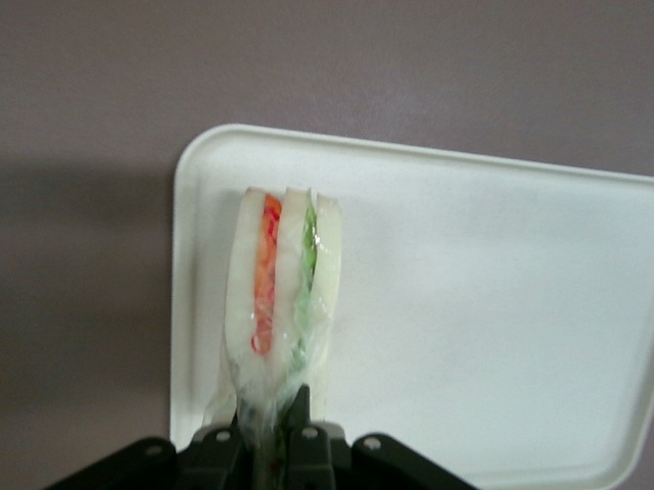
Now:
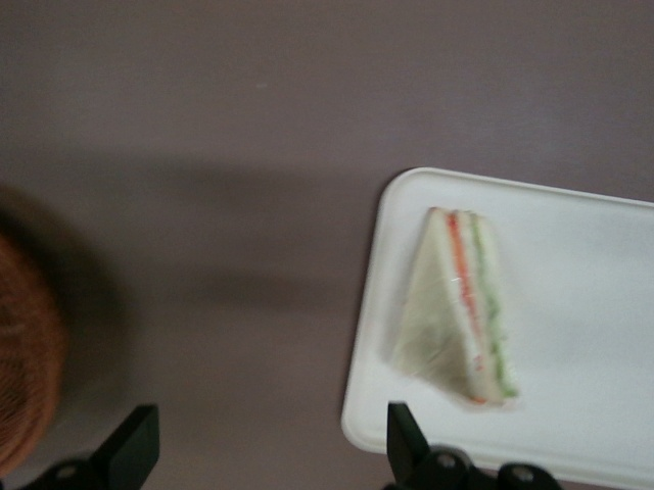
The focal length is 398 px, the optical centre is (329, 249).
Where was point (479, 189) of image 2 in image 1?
[318, 154]
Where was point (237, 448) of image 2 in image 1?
out of view
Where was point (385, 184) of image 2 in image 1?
[180, 150]
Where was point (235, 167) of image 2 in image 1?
out of view
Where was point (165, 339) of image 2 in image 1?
out of view
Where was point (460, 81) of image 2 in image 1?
out of view
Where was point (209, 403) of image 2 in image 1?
out of view
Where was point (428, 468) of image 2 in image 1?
on the gripper
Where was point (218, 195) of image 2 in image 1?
out of view
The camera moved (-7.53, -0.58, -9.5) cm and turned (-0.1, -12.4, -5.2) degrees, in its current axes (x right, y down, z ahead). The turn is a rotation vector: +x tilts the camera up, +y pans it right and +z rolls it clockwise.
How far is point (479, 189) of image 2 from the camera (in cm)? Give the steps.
In image 1: (318, 154)
Lens distortion: small
With the camera's turn undone = (318, 154) rotated by (0.1, 12.4, 5.2) degrees = (414, 155)
Shift in x = 414 - 479 = -65 px
Pixels from centre = 414 - 329 = 85 px
Depth = (focal length × move right - pixels from centre × move ahead) / shift = (398 × (-7.53) - 85 × (-9.5)) / (-65) = (-2996.94 - (-807.5)) / (-65) = -2189.44 / (-65) = 33.7 cm
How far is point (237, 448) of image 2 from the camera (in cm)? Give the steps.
In image 1: out of view, so can't triangulate
Depth by eye ≈ 39.4 cm
